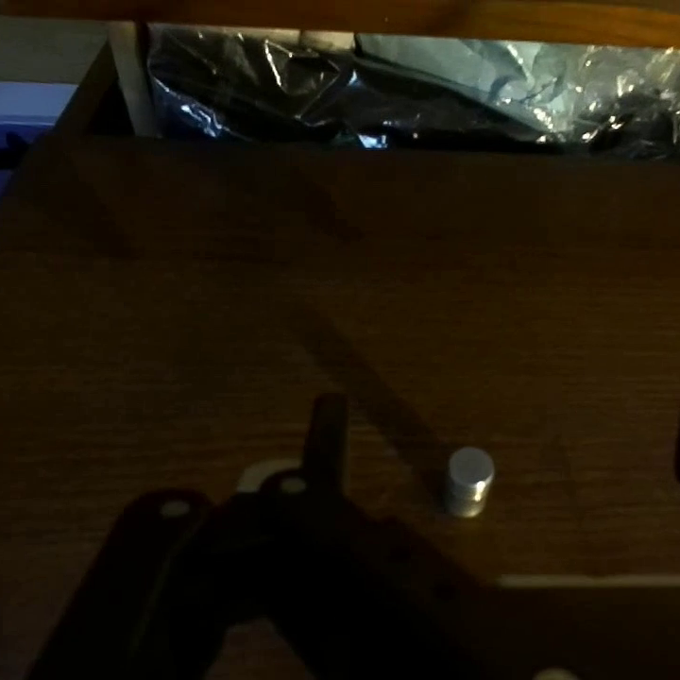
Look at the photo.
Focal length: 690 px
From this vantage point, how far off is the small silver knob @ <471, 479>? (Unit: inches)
6.9 inches from the camera.
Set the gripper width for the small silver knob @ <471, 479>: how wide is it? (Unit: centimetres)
Roughly 1.2 centimetres.
